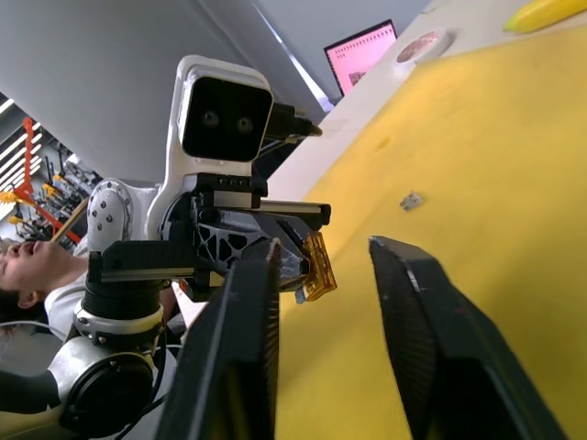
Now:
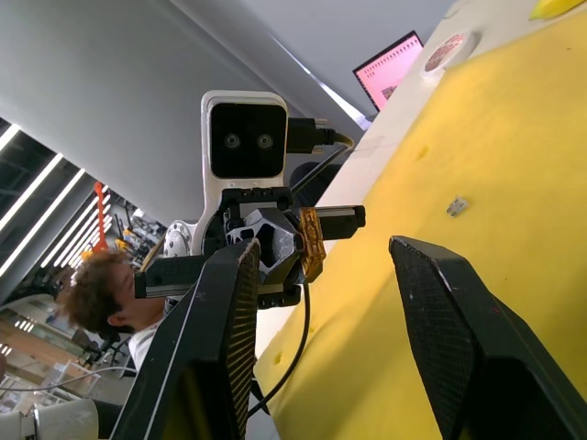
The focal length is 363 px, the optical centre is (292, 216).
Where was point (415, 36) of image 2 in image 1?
[390, 25]
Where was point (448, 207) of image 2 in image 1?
[402, 201]
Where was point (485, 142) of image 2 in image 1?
[446, 142]
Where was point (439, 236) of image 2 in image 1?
[389, 229]
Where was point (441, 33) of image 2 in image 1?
[417, 27]
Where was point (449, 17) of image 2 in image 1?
[427, 13]
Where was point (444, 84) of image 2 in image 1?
[413, 79]
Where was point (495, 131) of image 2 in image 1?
[457, 133]
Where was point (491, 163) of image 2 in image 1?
[449, 164]
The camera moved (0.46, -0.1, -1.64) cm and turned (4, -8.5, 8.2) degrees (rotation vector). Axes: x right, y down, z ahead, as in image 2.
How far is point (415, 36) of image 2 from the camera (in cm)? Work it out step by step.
In image 1: (390, 25)
Lens distortion: small
Corrected for the turn = (390, 25) rotated by (-4, 8.5, -8.2) degrees = (418, 33)
Shift in x = 418 - 415 = 3 px, too small to triangulate
Depth by eye ≈ 94.8 cm
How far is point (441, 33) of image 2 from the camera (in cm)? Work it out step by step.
In image 1: (417, 27)
Lens distortion: small
Corrected for the turn = (417, 27) rotated by (-4, 8.5, -8.2) degrees = (447, 28)
Shift in x = 447 - 441 = 6 px, too small to triangulate
Depth by eye ≈ 73.9 cm
